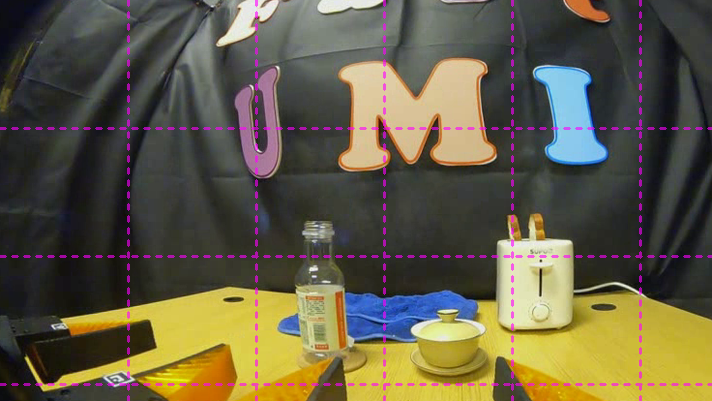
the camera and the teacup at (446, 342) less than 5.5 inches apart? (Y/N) N.
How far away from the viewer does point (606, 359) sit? 9.8 inches.
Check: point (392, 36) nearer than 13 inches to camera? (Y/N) N.
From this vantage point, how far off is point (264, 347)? 16.5 inches.
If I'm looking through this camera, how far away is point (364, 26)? 31.5 inches.
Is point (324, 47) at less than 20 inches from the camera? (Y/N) N.
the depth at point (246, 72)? 34.6 inches.
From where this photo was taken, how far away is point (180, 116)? 34.5 inches.
